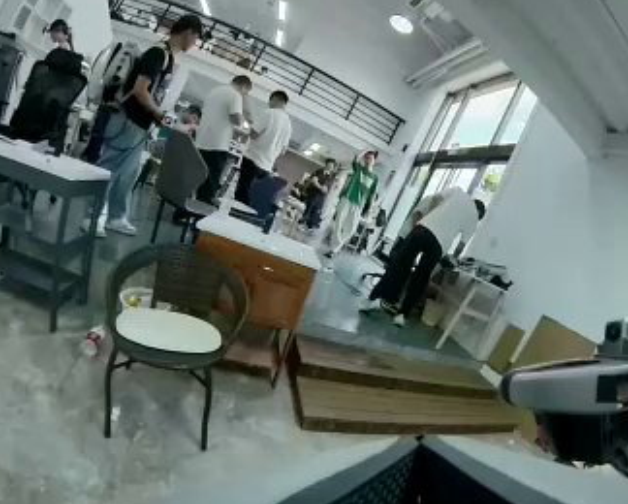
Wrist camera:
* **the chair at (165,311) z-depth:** 4.2 feet
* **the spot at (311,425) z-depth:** 4.5 feet
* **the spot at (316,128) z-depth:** 24.9 feet
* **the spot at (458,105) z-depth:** 19.1 feet
